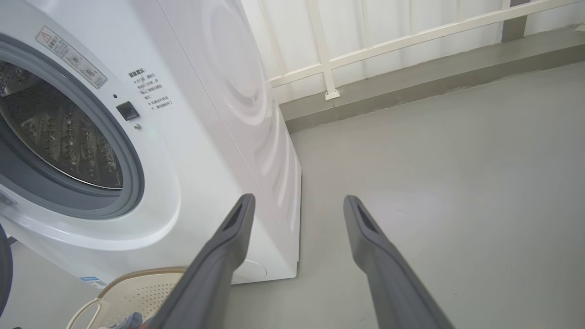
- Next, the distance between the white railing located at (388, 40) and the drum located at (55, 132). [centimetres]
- Roughly 112.7 cm
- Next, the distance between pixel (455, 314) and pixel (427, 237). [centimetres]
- Roughly 14.9 cm
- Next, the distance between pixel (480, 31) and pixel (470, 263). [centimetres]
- Roughly 104.2 cm
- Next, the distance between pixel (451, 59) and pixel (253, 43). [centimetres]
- Roughly 92.0 cm
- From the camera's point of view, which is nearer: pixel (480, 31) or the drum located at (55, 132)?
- The drum located at (55, 132)
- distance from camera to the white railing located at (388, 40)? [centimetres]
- Roughly 94.4 cm
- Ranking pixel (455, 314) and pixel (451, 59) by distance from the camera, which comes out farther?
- Pixel (451, 59)
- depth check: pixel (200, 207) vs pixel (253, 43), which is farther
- Pixel (253, 43)
